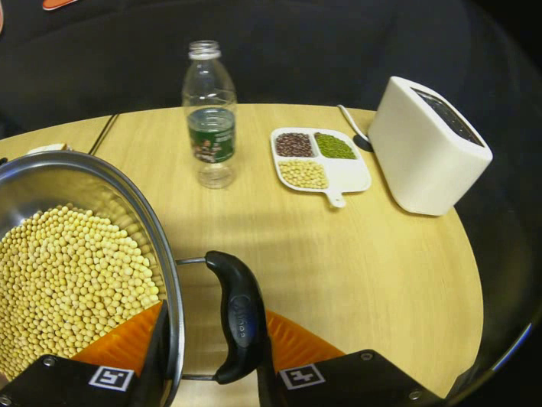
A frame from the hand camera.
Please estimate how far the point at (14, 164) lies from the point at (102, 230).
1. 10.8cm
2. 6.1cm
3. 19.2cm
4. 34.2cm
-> 1
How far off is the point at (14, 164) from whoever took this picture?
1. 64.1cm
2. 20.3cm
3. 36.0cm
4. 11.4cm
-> 4
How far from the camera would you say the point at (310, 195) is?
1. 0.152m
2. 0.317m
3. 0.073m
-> 2
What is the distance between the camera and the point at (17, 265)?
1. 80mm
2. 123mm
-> 2
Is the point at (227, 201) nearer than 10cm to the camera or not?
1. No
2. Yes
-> 1
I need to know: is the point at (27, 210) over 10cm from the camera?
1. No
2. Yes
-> 2
